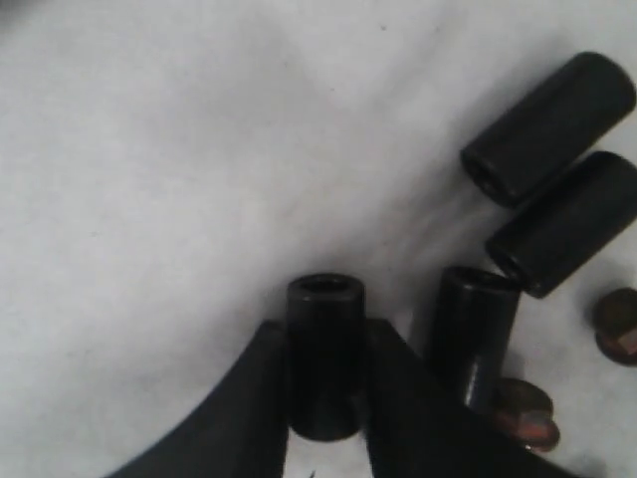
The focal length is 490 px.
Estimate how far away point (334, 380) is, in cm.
10.4
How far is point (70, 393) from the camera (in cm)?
12.3
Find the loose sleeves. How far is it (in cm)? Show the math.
Pixel: (547, 130)
Edge pixels: (524, 97), (576, 158)
Size in the image = √((576 − 524)² + (158 − 97)²) = 80 px
True size ≈ 1.7 cm
Depth = focal length × true size / size in the image = 490 × 1.7 / 80 = 10.4 cm
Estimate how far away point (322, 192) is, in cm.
12.0
